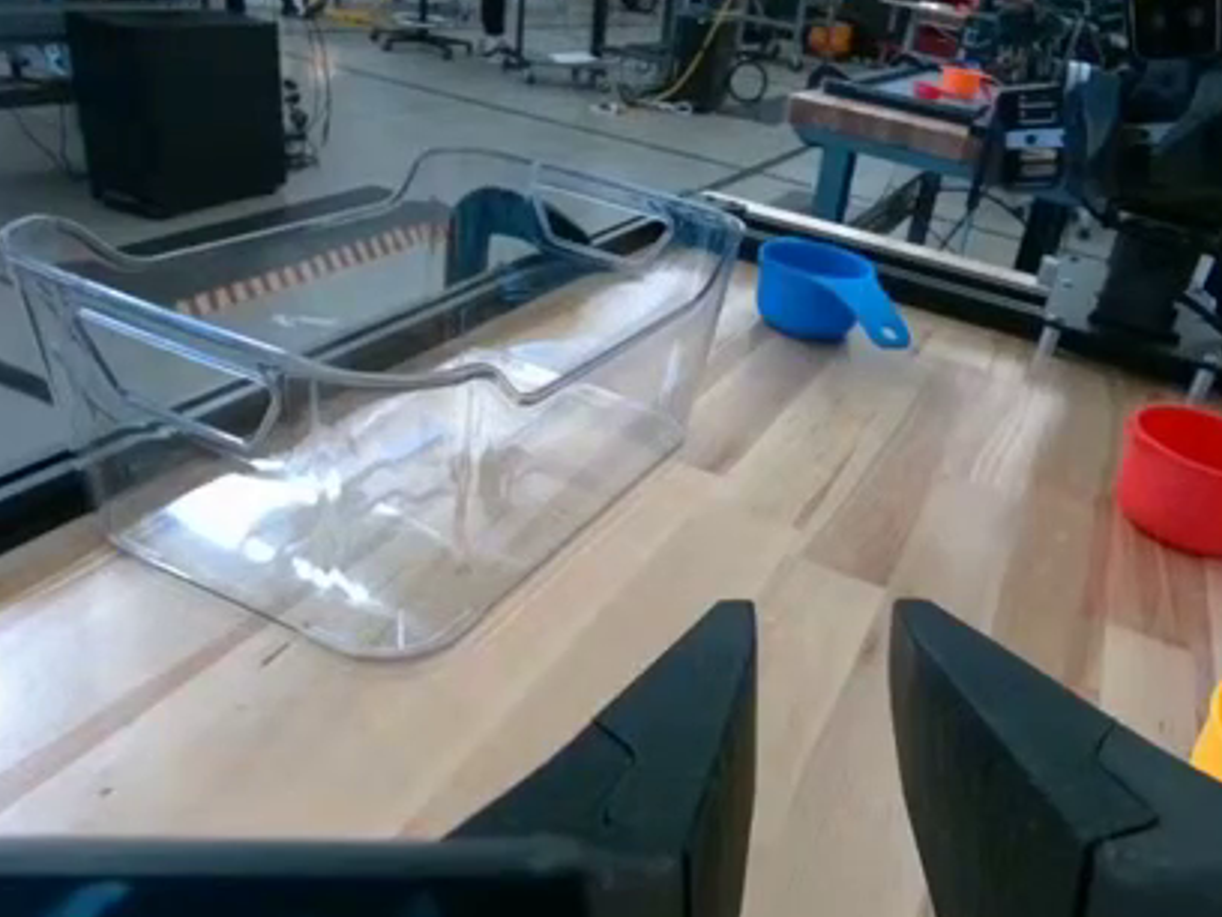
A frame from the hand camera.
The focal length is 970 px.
Estimate, in the real 3D scene, the distance from the red measuring cup @ x=1208, y=471 to the blue cup @ x=822, y=295. Answer in cm.
roughly 26.1 cm
Say the depth of the blue cup @ x=822, y=295. Answer in cm.
Depth: 61.1 cm.
How much is the width of the blue cup @ x=822, y=295 in cm?
Roughly 8.3 cm.
What's the range from the camera to the red measuring cup @ x=1208, y=471 in cm?
44.2 cm from the camera.
